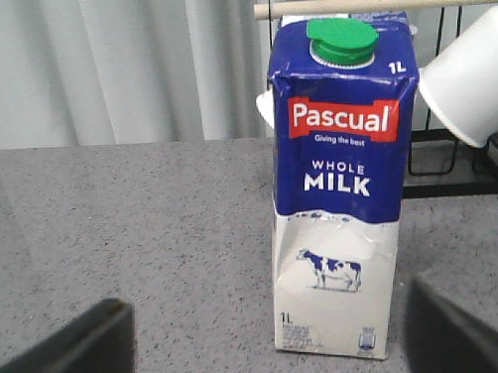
Q: The milk width?
A: 0.07 m.
Q: Of the milk and the cup, which one is farther from the camera?
A. the cup
B. the milk
A: A.
